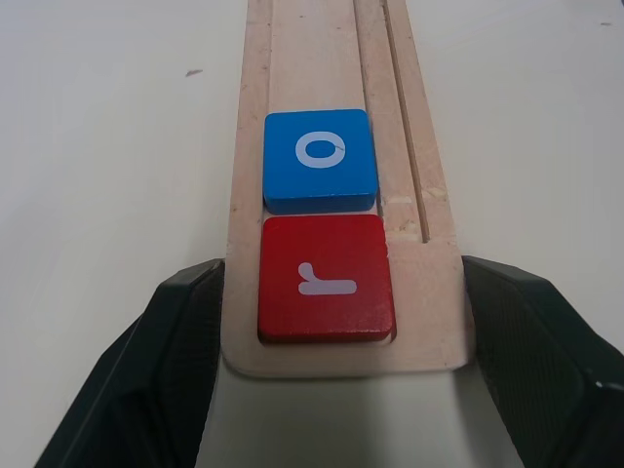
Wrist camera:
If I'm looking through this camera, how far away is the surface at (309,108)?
Approx. 12.4 centimetres
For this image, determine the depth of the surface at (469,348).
Approx. 8.8 centimetres
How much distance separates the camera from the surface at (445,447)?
Approx. 8.3 centimetres
